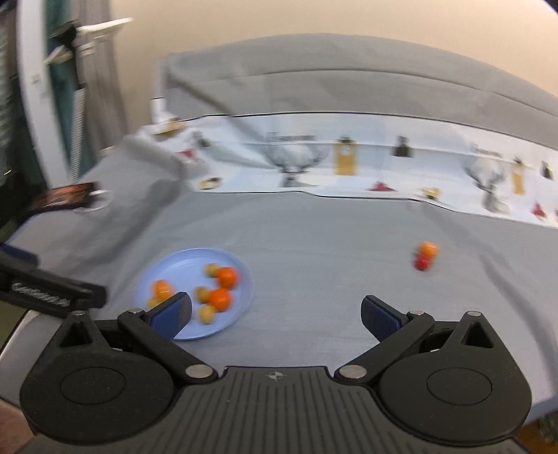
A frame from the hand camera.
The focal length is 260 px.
Query: Which one is closer to the lens, the surface at (236,239) or the orange fruit at pixel (428,249), in this image? Tell me briefly.
Result: It looks like the orange fruit at pixel (428,249) is nearer.
Query: Which one is closer to the lens, the surface at (342,133) or the surface at (106,228), in this image? Tell me briefly.
Result: It looks like the surface at (106,228) is nearer.
Query: Which one is closer to the lens, the surface at (278,359) or the surface at (469,78), in this image? Tell me briefly.
Result: It looks like the surface at (278,359) is nearer.
Query: Which one is closer to the lens, the surface at (201,220) or the surface at (227,153), in this image? Tell me briefly.
Result: It looks like the surface at (201,220) is nearer.
